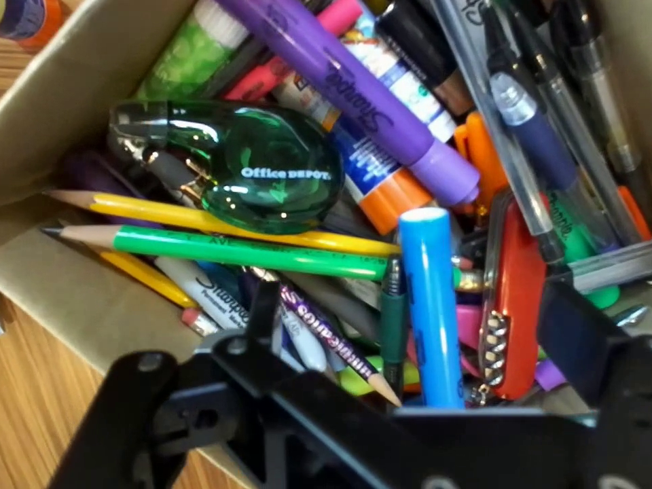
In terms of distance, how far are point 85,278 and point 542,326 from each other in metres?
0.152

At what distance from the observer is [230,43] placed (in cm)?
17.6

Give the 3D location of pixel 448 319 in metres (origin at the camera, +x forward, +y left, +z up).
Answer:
(0.184, -0.045, -0.028)

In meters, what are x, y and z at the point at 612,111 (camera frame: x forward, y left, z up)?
(0.186, -0.105, 0.049)

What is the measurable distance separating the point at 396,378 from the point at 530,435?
12.4 cm

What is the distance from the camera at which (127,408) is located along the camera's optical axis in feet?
0.308

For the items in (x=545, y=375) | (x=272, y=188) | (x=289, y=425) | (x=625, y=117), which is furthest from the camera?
(x=545, y=375)

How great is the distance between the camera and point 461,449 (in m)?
0.088

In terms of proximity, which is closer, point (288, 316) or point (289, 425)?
point (289, 425)

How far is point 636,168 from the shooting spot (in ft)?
0.656

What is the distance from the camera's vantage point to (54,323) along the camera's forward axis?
0.468 ft

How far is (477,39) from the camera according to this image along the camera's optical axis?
173mm

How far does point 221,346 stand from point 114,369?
2.3 cm

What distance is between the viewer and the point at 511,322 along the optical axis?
0.196 m

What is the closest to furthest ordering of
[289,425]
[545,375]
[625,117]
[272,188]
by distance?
[289,425], [272,188], [625,117], [545,375]

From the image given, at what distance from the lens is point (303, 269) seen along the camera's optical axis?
0.608 feet

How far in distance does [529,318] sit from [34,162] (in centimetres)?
18.9

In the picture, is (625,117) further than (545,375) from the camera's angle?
No

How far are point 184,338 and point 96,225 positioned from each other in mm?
53

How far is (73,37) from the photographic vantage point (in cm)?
12.7

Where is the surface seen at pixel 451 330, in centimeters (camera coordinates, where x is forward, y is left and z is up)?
(18.6, -4.7, -3.2)

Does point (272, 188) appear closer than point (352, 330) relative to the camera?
Yes

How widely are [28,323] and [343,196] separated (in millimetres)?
176
